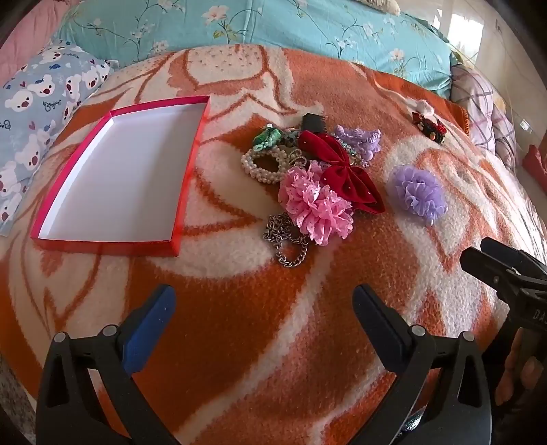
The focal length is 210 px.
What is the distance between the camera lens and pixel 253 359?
0.457 ft

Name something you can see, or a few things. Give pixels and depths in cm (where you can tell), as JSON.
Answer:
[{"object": "purple organza flower", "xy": [418, 193], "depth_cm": 18.7}, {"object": "red box", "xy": [113, 185], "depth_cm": 22.1}, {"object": "red velvet bow", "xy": [342, 174], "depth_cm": 20.9}, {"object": "orange-and-white blanket", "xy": [239, 325], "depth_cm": 15.4}, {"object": "silver chain", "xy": [285, 243]}, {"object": "pink lace flower", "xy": [316, 208]}]

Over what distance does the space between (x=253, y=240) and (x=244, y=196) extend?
5.6cm

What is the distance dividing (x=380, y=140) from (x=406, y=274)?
25.0 centimetres

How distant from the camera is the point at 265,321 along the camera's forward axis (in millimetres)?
157

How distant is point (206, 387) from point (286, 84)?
1.768 feet

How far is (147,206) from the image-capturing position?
208mm

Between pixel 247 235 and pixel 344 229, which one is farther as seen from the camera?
pixel 247 235

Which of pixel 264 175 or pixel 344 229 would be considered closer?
pixel 344 229

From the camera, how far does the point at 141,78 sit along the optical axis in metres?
0.373

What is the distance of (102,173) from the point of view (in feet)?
0.755

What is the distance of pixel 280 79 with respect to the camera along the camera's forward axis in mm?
416

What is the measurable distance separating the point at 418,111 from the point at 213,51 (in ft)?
1.866

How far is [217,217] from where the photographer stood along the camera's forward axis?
0.209 metres

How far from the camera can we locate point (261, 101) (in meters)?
0.365

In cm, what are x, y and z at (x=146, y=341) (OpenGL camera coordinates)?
(-5.0, -5.0, -7.0)

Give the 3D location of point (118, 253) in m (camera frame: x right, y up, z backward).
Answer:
(-0.138, -0.027, -0.166)

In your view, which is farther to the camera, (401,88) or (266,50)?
(401,88)
